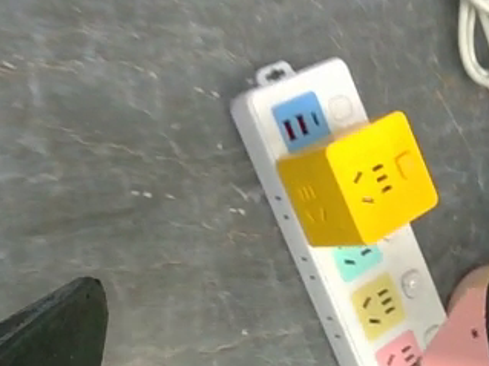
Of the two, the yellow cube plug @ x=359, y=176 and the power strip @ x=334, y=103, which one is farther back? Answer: The power strip.
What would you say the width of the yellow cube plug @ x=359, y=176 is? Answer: About 0.080 metres.
